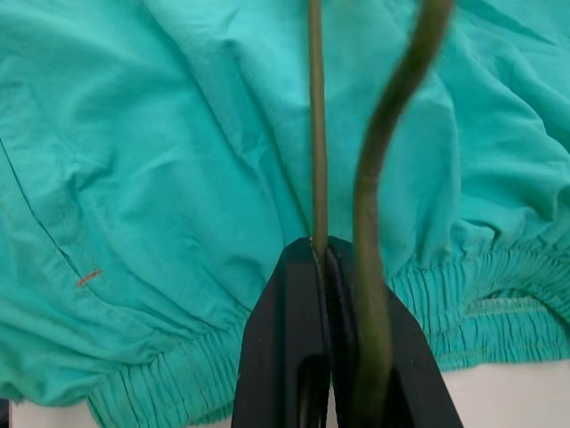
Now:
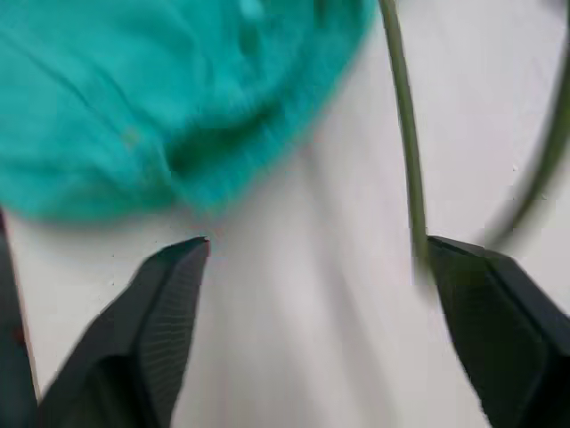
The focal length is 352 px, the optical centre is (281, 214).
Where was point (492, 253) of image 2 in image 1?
on the gripper
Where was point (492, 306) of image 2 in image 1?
on the gripper
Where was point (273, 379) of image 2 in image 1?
out of view
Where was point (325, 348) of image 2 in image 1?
out of view
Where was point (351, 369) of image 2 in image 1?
out of view
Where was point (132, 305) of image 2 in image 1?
on the gripper
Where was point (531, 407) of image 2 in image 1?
on the gripper
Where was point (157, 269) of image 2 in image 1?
on the gripper
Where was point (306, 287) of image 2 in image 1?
out of view
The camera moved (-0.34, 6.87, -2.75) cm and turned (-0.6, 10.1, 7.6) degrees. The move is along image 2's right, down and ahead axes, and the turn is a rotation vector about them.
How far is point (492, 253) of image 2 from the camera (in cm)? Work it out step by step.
In image 1: it moves with the camera, so can't triangulate
Depth ≈ 7.7 cm
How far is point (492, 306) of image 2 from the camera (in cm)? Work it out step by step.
In image 1: it moves with the camera, so can't triangulate
Depth ≈ 7.0 cm
